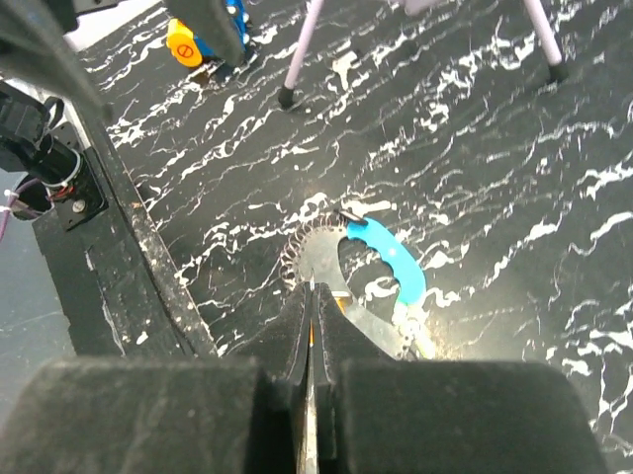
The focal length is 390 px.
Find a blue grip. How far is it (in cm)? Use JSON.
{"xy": [374, 234], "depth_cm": 43.5}
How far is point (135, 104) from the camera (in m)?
0.61
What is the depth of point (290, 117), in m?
0.53
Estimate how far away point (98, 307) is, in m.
0.48
